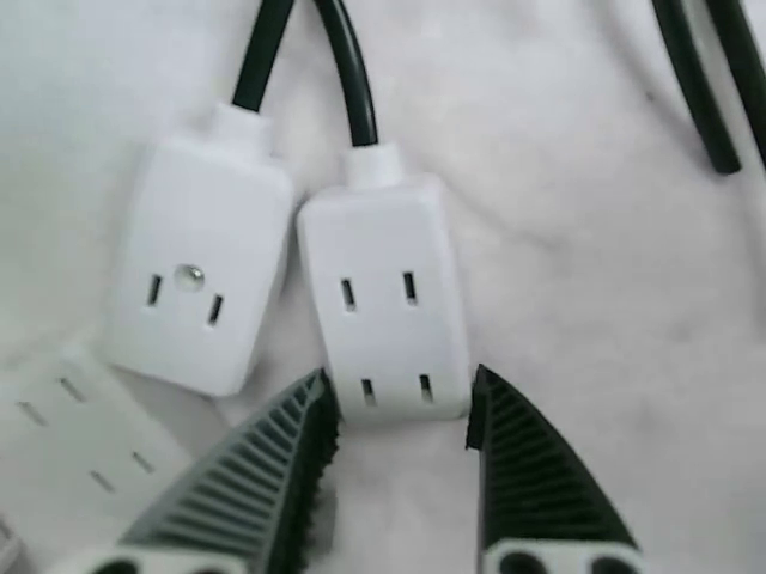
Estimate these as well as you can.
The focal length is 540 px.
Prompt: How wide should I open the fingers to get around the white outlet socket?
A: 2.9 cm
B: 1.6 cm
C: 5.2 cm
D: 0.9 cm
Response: A

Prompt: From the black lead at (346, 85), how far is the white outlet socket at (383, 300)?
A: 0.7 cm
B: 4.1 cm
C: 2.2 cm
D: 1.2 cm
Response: B

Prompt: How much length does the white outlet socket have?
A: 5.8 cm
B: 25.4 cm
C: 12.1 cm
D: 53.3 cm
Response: A

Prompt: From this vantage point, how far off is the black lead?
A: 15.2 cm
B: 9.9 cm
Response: B

